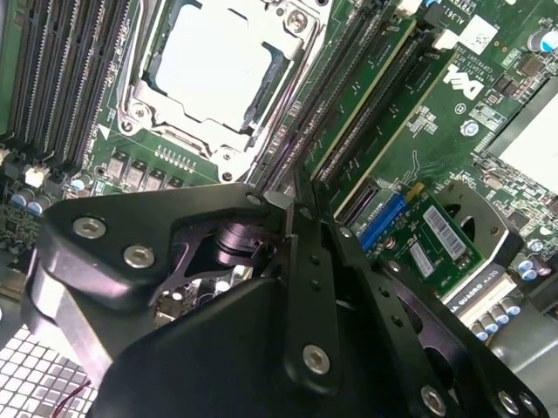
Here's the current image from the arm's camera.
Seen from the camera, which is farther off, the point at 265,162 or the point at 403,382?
point at 265,162
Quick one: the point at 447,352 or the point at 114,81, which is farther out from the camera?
point at 114,81
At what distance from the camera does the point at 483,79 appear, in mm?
158
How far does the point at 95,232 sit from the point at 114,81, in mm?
117
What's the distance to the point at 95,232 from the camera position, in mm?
73
